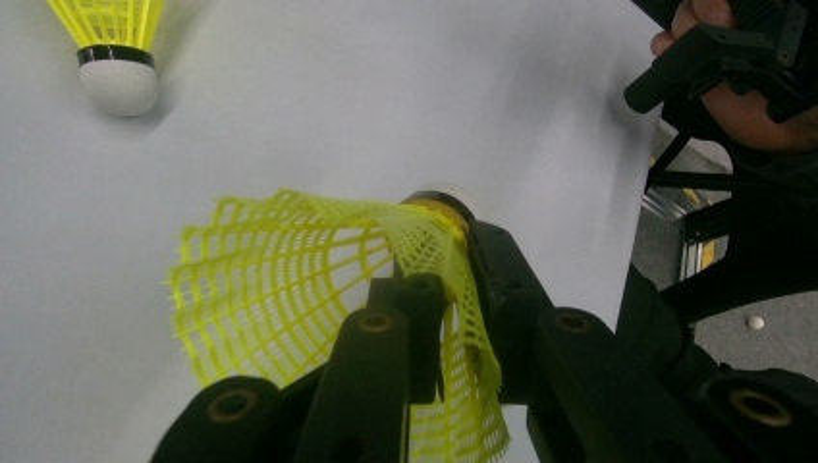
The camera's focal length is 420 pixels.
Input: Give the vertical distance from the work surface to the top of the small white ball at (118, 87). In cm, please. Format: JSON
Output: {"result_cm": 2.4}
